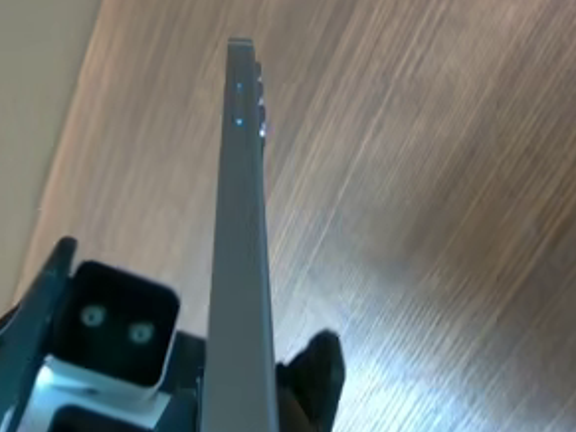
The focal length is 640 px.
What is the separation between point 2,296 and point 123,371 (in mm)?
487

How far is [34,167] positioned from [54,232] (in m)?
0.064

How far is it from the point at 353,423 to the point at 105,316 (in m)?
0.207

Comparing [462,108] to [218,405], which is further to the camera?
[462,108]

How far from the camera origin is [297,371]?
0.508ft

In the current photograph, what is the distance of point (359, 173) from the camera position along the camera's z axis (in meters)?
0.369

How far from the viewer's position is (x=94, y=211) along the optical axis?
544 millimetres

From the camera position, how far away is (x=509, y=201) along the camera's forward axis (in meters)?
0.318

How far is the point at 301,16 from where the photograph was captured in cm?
38.6

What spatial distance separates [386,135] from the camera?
35.6cm

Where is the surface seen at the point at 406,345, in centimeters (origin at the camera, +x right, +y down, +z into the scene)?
(6.4, 7.0, 36.0)

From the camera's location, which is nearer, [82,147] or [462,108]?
[462,108]

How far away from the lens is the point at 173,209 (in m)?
0.475

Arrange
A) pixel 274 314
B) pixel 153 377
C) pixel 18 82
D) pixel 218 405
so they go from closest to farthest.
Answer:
1. pixel 218 405
2. pixel 153 377
3. pixel 274 314
4. pixel 18 82

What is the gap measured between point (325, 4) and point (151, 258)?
9.35 inches

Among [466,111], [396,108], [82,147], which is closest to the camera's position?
[466,111]

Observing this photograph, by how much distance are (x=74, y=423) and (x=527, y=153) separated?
23.2 cm

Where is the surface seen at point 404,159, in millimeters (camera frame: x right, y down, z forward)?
(62, -31, 351)

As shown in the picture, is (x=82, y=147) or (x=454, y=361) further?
(x=82, y=147)

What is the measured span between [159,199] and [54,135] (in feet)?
0.518

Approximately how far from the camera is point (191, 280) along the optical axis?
0.469 meters

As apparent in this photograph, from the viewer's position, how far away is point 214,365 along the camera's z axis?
0.259ft

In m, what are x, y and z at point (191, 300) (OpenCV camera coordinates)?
(-0.072, 0.061, 0.471)
